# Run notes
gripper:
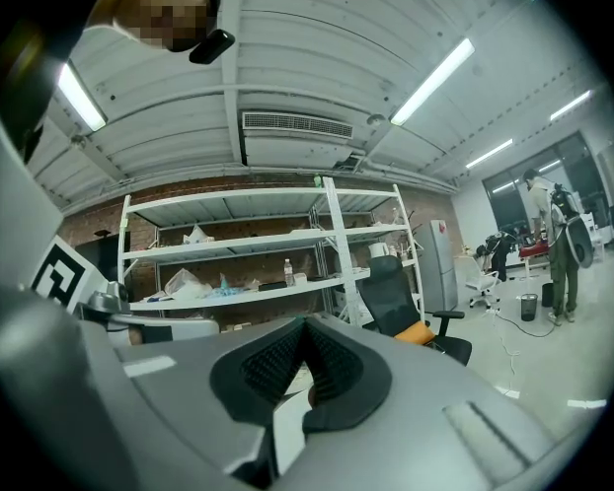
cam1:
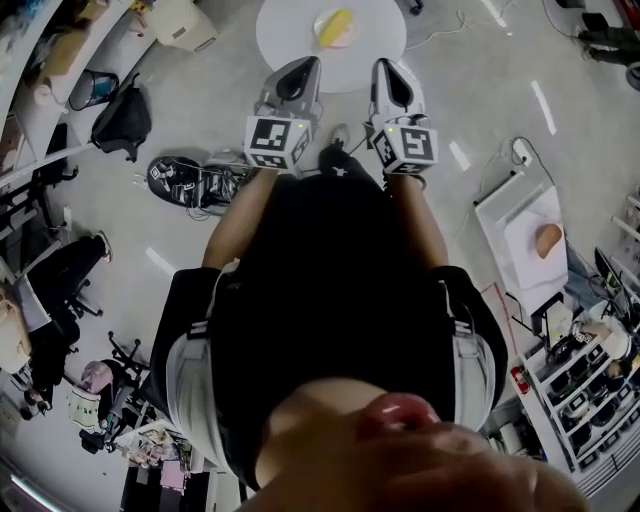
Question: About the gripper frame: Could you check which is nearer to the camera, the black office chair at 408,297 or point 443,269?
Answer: black office chair at 408,297

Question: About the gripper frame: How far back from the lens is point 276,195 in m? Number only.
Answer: 1.29

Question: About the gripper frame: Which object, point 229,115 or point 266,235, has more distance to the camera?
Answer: point 266,235

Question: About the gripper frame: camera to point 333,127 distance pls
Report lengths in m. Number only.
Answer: 1.40

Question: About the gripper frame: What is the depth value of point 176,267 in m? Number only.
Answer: 1.37

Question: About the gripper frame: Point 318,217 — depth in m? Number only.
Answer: 1.91

